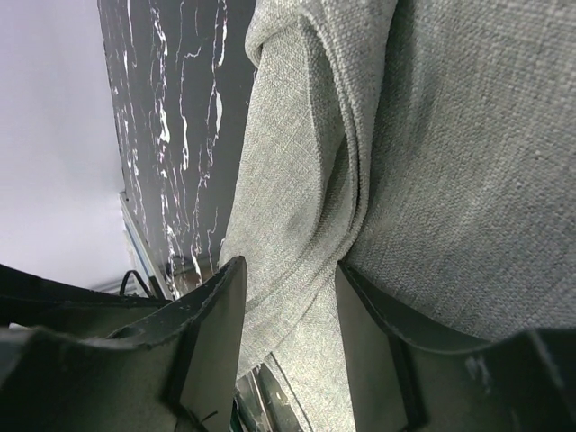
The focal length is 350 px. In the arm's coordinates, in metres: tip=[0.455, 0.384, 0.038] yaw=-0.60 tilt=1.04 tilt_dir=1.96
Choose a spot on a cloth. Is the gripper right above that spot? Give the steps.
Cloth: at (443, 143)
Spot straight below the gripper: (306, 259)
Offset right in the image ≈ 0.051 m
Offset up in the image ≈ 0.057 m
Image right, in the arm's axes = (cos(yaw), sin(yaw)) = (cos(-0.60), sin(-0.60)) = (0.825, -0.565)
Image up, in the arm's axes = (-sin(yaw), cos(yaw)) = (0.565, 0.825)
Move = offset right × image right + offset up × image up = 0.051 × (0.825, -0.565) + 0.057 × (0.565, 0.825) = (0.074, 0.018) m
New position = tip + move = (0.455, 0.384) + (0.074, 0.018) = (0.529, 0.402) m
Length of the move = √(0.074² + 0.018²) = 0.076 m
Lined up (within 0.02 m)? 0.076 ≥ 0.02, so no
